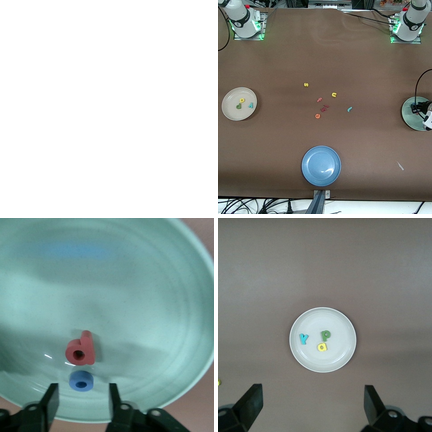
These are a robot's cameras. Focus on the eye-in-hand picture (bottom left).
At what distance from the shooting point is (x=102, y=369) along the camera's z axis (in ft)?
0.543

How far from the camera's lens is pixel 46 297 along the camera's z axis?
4.97 inches

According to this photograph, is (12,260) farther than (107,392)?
No

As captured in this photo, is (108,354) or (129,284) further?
(108,354)

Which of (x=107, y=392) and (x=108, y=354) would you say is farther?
(x=107, y=392)

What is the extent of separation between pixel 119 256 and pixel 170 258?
0.031 m

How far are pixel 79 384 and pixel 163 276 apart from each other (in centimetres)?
12.5

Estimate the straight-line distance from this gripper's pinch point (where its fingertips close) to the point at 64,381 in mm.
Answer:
24

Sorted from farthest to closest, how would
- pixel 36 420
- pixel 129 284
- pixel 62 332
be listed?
1. pixel 62 332
2. pixel 129 284
3. pixel 36 420

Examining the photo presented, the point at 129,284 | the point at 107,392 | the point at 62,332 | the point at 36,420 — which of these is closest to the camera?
the point at 36,420

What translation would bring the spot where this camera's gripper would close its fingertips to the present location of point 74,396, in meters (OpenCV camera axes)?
(-0.011, 0.012, 0.016)

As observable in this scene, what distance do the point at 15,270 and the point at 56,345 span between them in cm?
6.9

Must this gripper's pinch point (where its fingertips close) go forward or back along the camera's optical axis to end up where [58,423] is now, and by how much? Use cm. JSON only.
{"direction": "forward", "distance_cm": 6.8}

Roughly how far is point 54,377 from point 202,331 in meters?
0.138

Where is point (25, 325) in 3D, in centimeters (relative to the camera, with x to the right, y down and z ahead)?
(-6.8, 0.0, 13.9)

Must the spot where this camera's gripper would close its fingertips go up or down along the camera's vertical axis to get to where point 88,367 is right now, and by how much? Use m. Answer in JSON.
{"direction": "up", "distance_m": 0.024}

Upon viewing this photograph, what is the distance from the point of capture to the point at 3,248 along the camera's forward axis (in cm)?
10.2

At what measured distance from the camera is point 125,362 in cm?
16.1

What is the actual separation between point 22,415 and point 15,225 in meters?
0.113

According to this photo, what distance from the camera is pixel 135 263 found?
11.3cm

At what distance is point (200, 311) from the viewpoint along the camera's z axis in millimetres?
120

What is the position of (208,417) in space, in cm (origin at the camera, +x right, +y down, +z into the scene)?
(12.2, 11.1, 21.5)

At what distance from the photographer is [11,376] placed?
16.0 cm

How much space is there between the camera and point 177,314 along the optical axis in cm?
13.0

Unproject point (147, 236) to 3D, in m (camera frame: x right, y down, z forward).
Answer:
(0.023, -0.050, 0.099)

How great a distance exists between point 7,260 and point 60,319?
0.055m

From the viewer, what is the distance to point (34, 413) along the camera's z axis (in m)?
0.104
